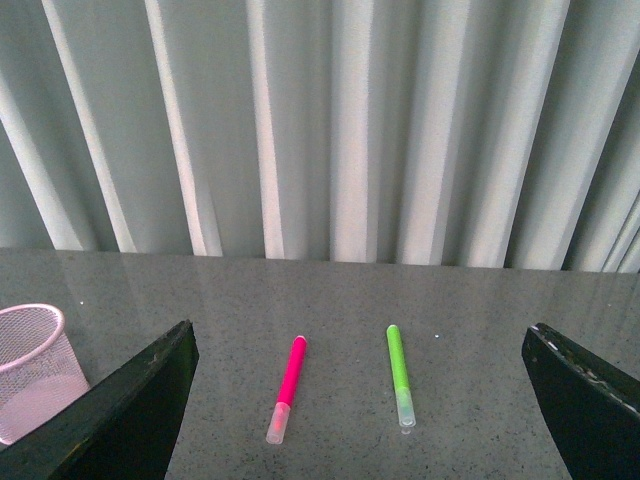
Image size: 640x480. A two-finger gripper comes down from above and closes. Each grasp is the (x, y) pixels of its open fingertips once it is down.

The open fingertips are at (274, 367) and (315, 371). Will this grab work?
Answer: Yes

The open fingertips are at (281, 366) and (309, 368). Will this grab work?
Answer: Yes

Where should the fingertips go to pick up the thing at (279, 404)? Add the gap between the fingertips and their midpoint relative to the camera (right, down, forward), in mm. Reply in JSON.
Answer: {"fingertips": [[273, 384], [307, 388]], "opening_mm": 36, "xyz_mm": [-32, 150, 421]}

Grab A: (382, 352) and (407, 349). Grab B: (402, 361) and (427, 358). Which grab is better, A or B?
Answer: A

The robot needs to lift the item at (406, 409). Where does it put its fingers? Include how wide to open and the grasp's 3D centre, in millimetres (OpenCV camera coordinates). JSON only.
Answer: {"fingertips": [[381, 373], [414, 374]], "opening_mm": 35, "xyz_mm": [85, 142, 435]}

